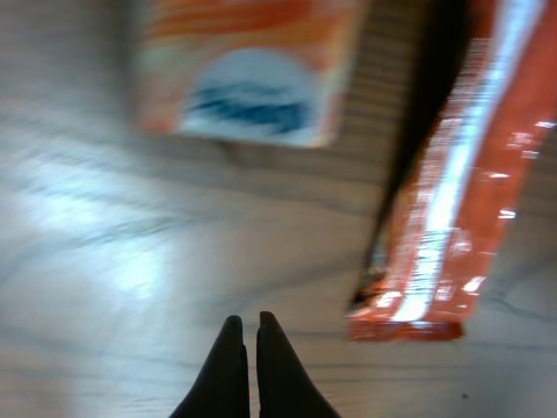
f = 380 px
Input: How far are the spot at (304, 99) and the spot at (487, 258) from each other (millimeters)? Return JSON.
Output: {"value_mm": 122}
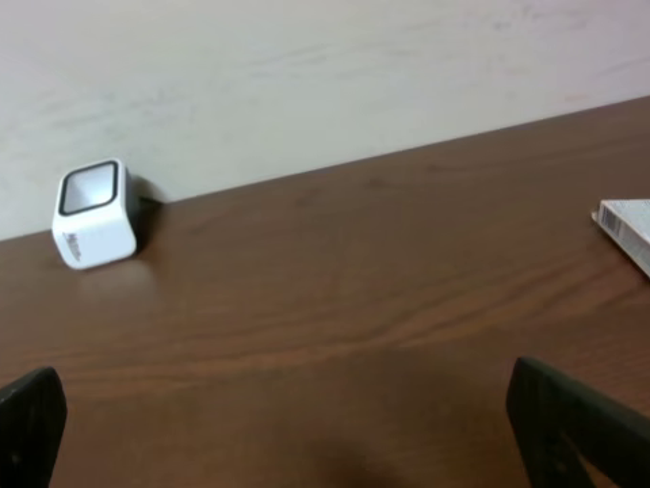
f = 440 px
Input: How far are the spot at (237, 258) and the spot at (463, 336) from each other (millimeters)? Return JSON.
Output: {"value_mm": 238}
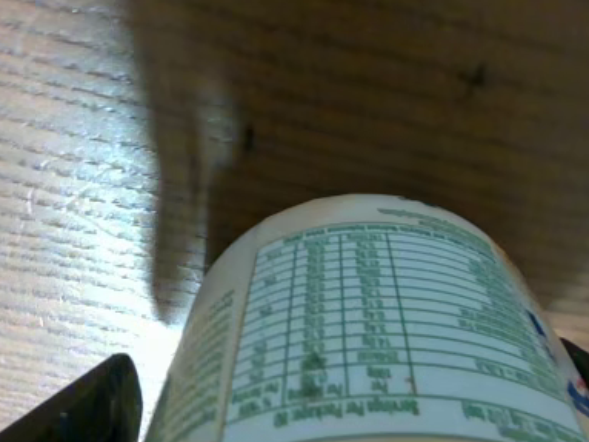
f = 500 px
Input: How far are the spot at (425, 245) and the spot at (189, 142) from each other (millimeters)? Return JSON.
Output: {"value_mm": 43}
